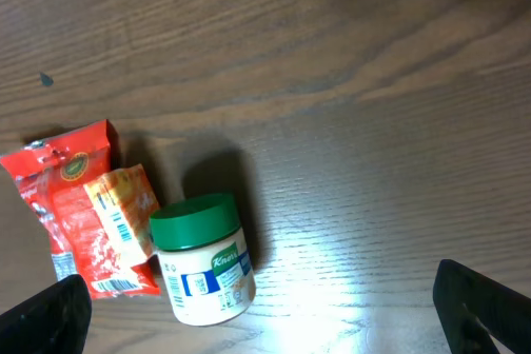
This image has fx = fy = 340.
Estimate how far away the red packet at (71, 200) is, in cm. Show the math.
Actual size ≈ 15.1 cm
Endpoints: (52, 138), (102, 297)
Apparent size = sqrt((102 - 52)^2 + (297 - 138)^2) = 167 px
Distance from the camera = focal length * actual size / apparent size = 340 * 15.1 / 167 = 30.7 cm
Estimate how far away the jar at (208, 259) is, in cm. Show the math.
Actual size ≈ 6.2 cm
Endpoints: (162, 272), (247, 249)
Apparent size = sqrt((247 - 162)^2 + (272 - 249)^2) = 88 px
Distance from the camera = focal length * actual size / apparent size = 340 * 6.2 / 88 = 24.0 cm
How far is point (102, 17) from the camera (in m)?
0.286
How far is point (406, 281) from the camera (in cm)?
25.9
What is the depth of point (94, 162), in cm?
28.9
